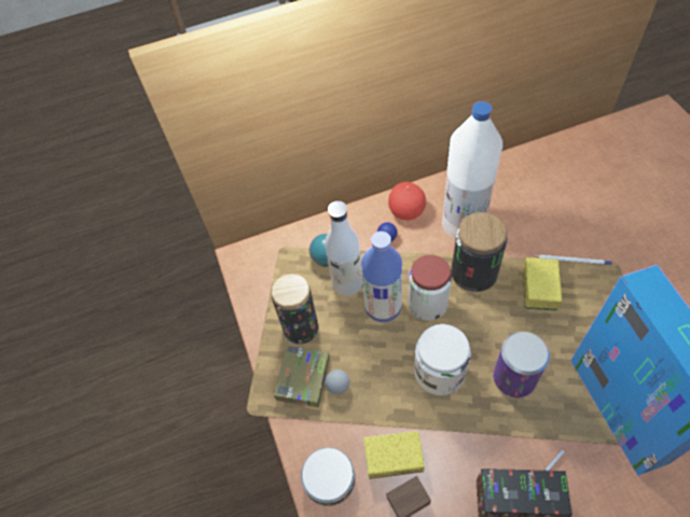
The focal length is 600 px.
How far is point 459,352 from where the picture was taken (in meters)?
0.953

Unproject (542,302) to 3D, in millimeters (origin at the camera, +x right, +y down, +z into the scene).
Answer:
(358, 79, 1077)

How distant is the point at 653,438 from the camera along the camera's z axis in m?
0.850

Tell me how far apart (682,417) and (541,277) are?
0.378 meters

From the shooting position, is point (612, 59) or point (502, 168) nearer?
point (502, 168)

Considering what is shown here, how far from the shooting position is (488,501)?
855 mm

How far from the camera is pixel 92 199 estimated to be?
2.336 metres

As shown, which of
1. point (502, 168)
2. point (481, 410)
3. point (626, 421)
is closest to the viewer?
point (626, 421)

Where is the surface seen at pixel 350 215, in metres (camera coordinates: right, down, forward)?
(0.012, -0.090, 1.256)

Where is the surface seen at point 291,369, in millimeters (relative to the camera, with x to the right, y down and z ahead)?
(-93, 195, 1041)

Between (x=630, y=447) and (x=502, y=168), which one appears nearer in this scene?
(x=630, y=447)

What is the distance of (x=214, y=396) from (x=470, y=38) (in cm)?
126.9

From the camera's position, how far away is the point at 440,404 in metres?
1.016

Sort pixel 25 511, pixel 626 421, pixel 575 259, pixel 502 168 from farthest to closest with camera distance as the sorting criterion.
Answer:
pixel 25 511 → pixel 502 168 → pixel 575 259 → pixel 626 421

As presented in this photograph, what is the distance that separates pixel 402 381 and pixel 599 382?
0.321m

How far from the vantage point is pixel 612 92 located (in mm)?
1547

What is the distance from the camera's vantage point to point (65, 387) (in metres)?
1.902

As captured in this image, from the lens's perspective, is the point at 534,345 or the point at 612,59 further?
the point at 612,59

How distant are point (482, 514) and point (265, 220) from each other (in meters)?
0.836

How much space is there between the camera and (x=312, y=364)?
3.425 feet

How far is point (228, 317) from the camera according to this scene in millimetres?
2002

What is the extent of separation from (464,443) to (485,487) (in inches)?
4.64

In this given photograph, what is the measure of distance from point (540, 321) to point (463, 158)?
1.093ft
